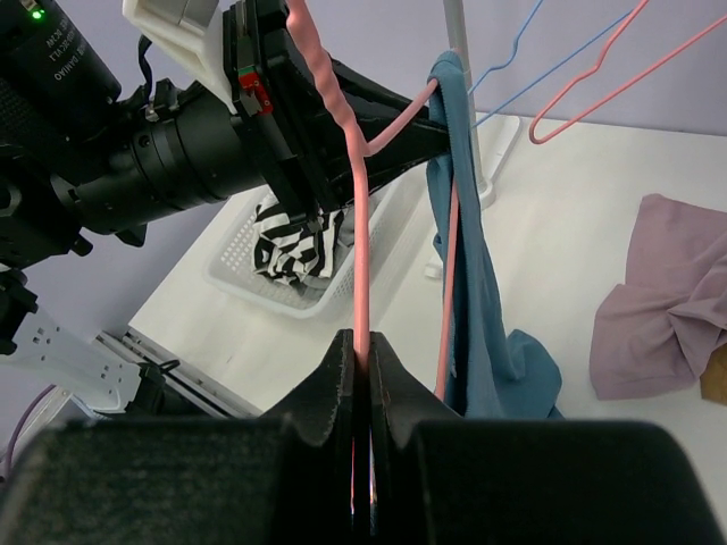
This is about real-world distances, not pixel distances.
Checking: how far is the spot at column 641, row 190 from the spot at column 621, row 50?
8.4 in
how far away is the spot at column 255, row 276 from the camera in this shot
32.6 in
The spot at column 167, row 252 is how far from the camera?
38.2 in
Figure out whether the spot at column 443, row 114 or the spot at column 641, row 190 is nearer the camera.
the spot at column 443, row 114
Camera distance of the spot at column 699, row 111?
26.9 in
